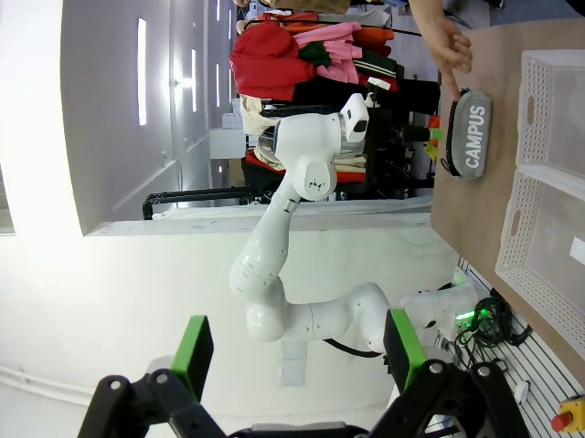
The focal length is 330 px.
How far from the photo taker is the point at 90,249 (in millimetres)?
1814

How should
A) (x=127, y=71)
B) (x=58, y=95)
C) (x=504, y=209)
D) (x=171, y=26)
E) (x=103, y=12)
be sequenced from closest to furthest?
1. (x=504, y=209)
2. (x=58, y=95)
3. (x=103, y=12)
4. (x=127, y=71)
5. (x=171, y=26)

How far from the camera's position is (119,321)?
2.000 m

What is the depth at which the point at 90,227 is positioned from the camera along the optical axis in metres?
1.917

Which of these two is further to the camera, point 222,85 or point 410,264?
point 222,85

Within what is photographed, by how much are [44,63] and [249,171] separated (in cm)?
146.4

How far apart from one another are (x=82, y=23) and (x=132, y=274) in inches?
65.59

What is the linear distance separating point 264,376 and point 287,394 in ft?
0.918

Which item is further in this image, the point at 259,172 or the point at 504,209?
the point at 259,172

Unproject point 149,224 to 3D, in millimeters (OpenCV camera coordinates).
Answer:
(-962, -11, 2034)

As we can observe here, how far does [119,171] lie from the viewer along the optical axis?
2353 millimetres

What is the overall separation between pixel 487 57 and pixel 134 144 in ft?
9.122

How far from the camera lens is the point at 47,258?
70.85 inches

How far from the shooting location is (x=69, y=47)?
143.3 centimetres

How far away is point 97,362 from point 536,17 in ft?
11.616

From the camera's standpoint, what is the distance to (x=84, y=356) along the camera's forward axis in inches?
82.10

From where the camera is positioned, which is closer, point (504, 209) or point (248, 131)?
point (504, 209)

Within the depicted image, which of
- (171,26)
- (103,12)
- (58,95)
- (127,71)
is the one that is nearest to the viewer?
(58,95)

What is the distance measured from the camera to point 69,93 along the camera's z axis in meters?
1.547

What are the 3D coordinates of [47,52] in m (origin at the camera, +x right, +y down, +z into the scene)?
(-1.444, -1.006, 1.331)

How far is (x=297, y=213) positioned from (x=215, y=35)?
5.105m

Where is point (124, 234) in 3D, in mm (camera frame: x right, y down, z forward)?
(-1030, 56, 1813)

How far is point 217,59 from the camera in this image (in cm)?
575.4
